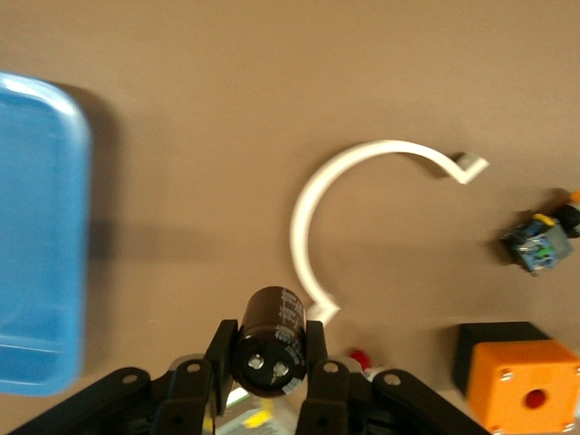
The capacitor near (272, 323) is roughly 27 mm across.
The longest measurement of the capacitor near (272, 323) is around 51 mm.
